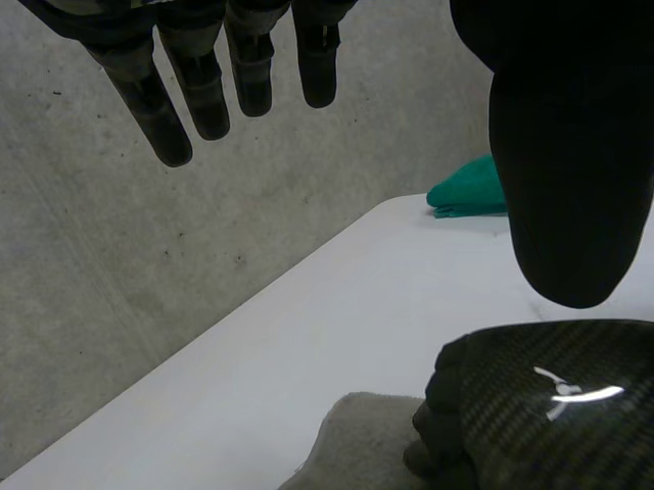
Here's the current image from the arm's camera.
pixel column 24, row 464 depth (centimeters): 53.1
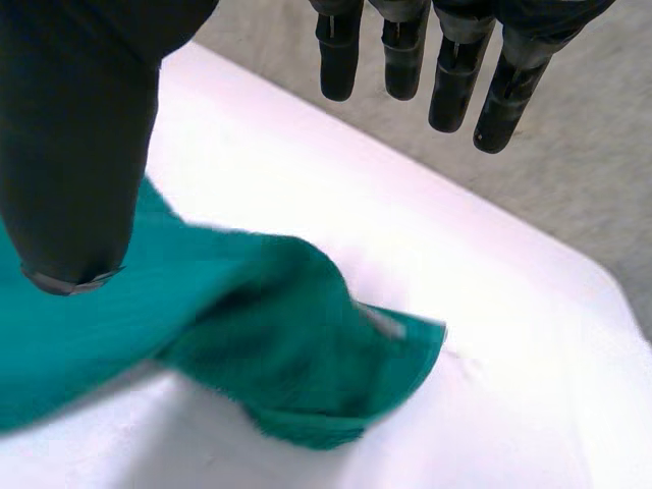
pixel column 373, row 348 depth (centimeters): 28.5
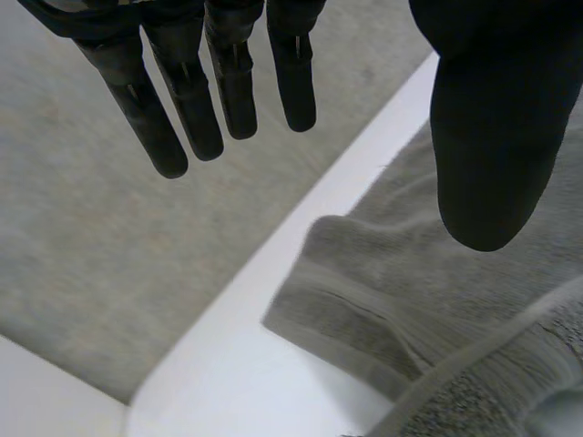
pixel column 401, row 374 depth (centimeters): 26.7
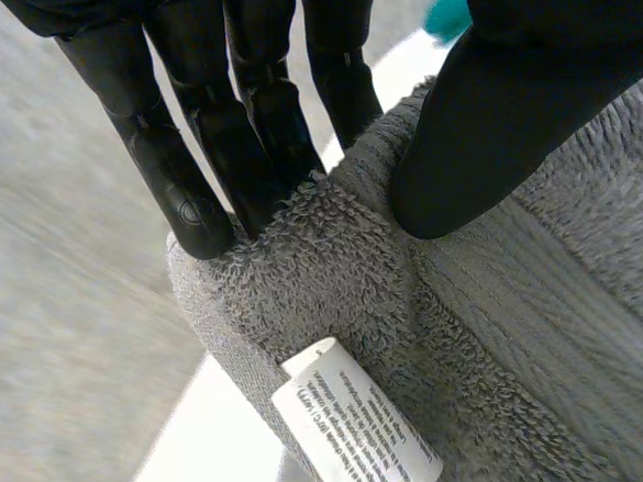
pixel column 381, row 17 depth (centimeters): 93.1
